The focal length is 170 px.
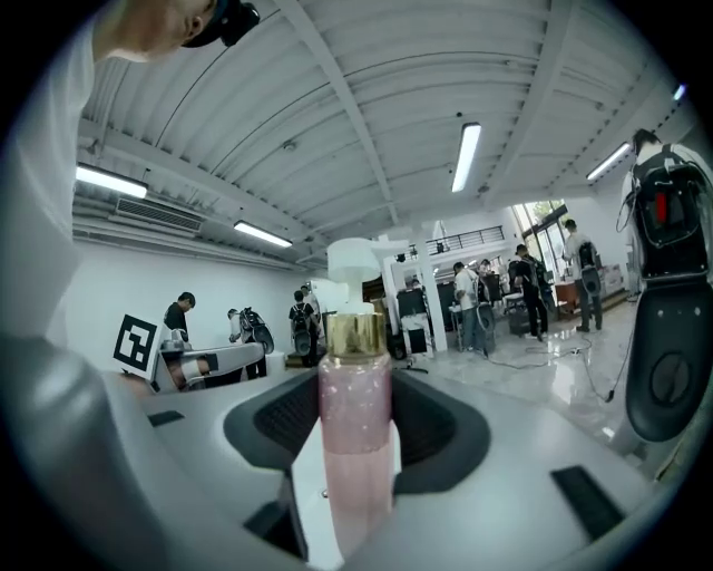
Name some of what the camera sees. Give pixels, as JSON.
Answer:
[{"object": "pink bottle", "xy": [353, 412]}]

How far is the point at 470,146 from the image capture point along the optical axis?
126.2 centimetres

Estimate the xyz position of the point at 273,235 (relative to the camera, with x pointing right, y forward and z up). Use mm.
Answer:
(-1416, 2565, 853)

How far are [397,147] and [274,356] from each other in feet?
13.064

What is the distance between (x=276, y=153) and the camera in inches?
56.07

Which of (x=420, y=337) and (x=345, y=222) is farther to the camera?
(x=345, y=222)

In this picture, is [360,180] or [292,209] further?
[292,209]

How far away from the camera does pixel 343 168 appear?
189.8 cm

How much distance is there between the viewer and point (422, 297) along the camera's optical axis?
345.3cm

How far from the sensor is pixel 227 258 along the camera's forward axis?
2.849m

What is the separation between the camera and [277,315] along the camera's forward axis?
13.355 feet

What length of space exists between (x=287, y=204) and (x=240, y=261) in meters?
1.777

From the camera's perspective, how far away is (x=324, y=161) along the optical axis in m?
1.712

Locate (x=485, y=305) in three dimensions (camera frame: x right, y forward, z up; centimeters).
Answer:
(197.0, 225.7, -27.9)

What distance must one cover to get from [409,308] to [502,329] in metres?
2.108

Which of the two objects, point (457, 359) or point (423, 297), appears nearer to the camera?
point (457, 359)

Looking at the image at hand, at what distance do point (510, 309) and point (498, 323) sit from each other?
0.404 m

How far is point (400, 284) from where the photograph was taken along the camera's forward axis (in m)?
4.981
